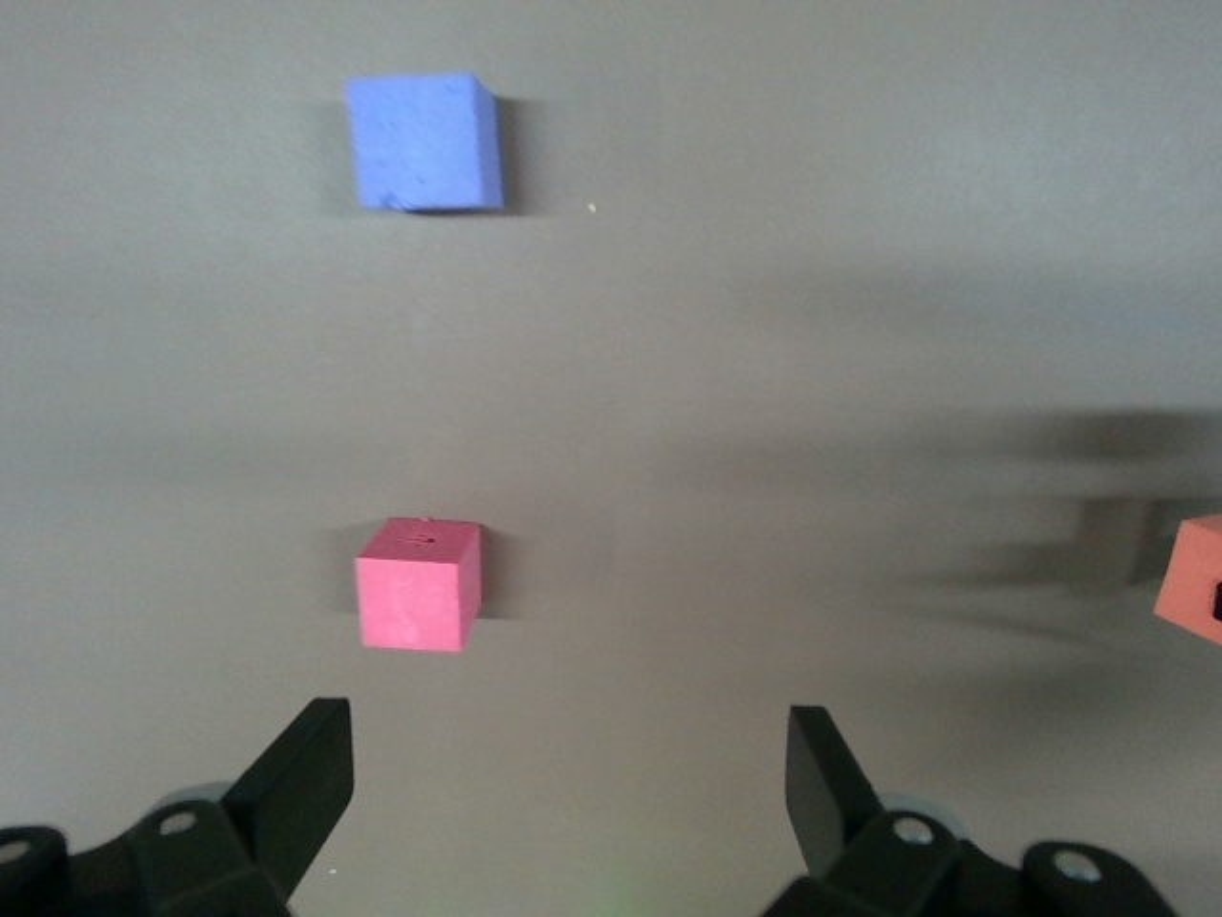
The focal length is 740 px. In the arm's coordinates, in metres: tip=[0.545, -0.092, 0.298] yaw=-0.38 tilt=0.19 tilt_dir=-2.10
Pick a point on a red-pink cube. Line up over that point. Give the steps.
Red-pink cube: pixel (417, 568)
Spot straight below the gripper: (613, 432)
Error right in the picture ~ -0.112 m
Error up in the picture ~ -0.065 m
Picture right, in the arm's axes = (cos(yaw), sin(yaw)) = (cos(-0.38), sin(-0.38)) = (0.929, -0.371)
Picture up, in the arm's axes = (-sin(yaw), cos(yaw)) = (0.371, 0.929)
Move = error right * picture right + error up * picture up = -0.112 * (0.929, -0.371) + (-0.065) * (0.371, 0.929) = (-0.128, -0.019) m
Target = tip + move = (0.545, -0.092) + (-0.128, -0.019) = (0.417, -0.111) m
Distance to move = sqrt((-0.128)**2 + (-0.019)**2) = 0.129 m
Lined up to begin with (within 0.02 m)? 0.129 >= 0.02, so no
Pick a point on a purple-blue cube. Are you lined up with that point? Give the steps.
Purple-blue cube: pixel (426, 151)
Spot straight below the gripper: (613, 432)
Error right in the picture ~ -0.086 m
Error up in the picture ~ 0.155 m
Picture right, in the arm's axes = (cos(yaw), sin(yaw)) = (cos(-0.38), sin(-0.38)) = (0.929, -0.371)
Picture up, in the arm's axes = (-sin(yaw), cos(yaw)) = (0.371, 0.929)
Move = error right * picture right + error up * picture up = -0.086 * (0.929, -0.371) + 0.155 * (0.371, 0.929) = (-0.022, 0.176) m
Target = tip + move = (0.545, -0.092) + (-0.022, 0.176) = (0.523, 0.084) m
Distance to move = sqrt((-0.022)**2 + 0.176**2) = 0.177 m
Lined up (within 0.02 m)? 0.177 >= 0.02, so no
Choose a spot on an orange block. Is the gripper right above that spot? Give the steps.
Orange block: pixel (1190, 597)
Spot straight below the gripper: (613, 432)
Error right in the picture ~ 0.318 m
Error up in the picture ~ -0.080 m
Picture right, in the arm's axes = (cos(yaw), sin(yaw)) = (cos(-0.38), sin(-0.38)) = (0.929, -0.371)
Picture up, in the arm's axes = (-sin(yaw), cos(yaw)) = (0.371, 0.929)
Move = error right * picture right + error up * picture up = 0.318 * (0.929, -0.371) + (-0.080) * (0.371, 0.929) = (0.266, -0.192) m
Target = tip + move = (0.545, -0.092) + (0.266, -0.192) = (0.811, -0.284) m
Distance to move = sqrt(0.266**2 + (-0.192)**2) = 0.328 m
Lined up (within 0.02 m)? 0.328 >= 0.02, so no
